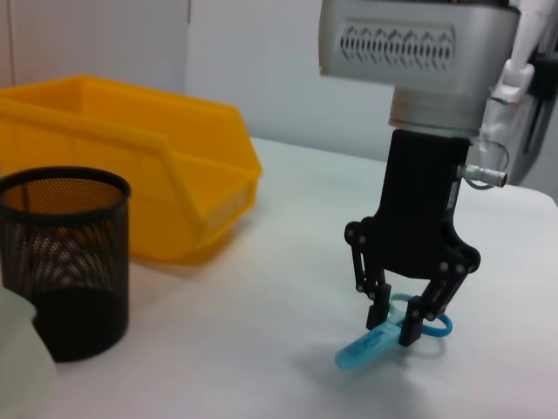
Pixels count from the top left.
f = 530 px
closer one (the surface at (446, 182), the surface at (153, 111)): surface at (446, 182)
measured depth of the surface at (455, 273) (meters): 0.32
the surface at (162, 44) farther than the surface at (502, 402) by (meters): 0.43
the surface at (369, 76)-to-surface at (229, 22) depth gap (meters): 0.56
